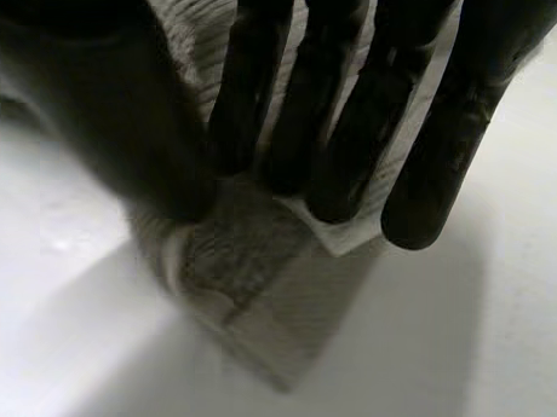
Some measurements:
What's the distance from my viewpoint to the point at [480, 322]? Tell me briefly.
In this image, the depth of the point at [480, 322] is roughly 12.2 cm.

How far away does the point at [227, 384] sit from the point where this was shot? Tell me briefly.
The distance from the camera to the point at [227, 384] is 10.1 cm.

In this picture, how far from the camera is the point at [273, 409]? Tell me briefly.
The point at [273, 409] sits 9.5 cm from the camera.

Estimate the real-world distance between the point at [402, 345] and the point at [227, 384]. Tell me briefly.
Straight-line distance, the point at [402, 345] to the point at [227, 384]: 4.2 cm.

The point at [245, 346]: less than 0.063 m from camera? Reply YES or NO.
NO.

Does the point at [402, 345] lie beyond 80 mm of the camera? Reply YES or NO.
YES.

